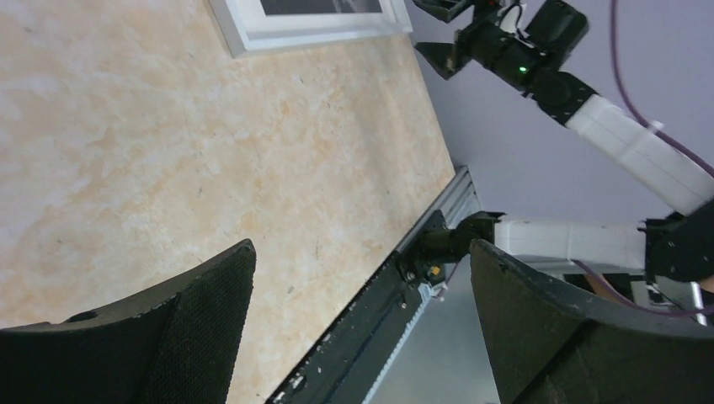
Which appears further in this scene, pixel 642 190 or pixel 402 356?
pixel 642 190

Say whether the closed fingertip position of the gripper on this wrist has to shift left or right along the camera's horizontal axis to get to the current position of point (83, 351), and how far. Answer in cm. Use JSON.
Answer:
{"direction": "left", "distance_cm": 4.4}

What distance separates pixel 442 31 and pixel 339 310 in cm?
62.9

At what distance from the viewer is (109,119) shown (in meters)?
0.312

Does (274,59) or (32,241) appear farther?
(274,59)

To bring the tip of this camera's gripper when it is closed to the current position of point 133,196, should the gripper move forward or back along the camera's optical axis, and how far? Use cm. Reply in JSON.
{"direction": "forward", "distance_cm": 16.9}

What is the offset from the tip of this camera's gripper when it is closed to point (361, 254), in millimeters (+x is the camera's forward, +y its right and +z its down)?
(402, -2, 60)

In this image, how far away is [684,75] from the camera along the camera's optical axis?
2.034 ft

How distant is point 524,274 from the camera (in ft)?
0.343

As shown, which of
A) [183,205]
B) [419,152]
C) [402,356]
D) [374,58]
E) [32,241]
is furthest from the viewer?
[419,152]

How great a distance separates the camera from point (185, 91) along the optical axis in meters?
0.369

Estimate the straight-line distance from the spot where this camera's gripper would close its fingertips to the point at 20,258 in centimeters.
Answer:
26.8

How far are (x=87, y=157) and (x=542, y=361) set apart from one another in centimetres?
34.9

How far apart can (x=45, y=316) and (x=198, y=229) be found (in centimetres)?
13.1

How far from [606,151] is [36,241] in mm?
596

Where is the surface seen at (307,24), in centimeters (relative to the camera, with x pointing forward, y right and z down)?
(52.6, -8.0, -25.8)

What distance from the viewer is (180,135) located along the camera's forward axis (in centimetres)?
35.8

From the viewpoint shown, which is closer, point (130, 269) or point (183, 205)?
point (130, 269)

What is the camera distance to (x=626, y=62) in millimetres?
654

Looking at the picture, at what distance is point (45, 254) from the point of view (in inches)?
10.52

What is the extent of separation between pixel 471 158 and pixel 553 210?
0.748 feet

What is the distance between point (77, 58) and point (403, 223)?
19.56 inches

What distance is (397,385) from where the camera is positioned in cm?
57.1

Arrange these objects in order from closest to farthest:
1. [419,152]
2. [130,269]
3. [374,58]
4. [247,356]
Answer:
[130,269]
[247,356]
[374,58]
[419,152]

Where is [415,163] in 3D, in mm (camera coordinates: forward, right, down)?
(716, 103, -75)

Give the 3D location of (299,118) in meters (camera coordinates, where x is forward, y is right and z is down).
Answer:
(0.489, -0.086, -0.113)

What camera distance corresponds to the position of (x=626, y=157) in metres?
0.452
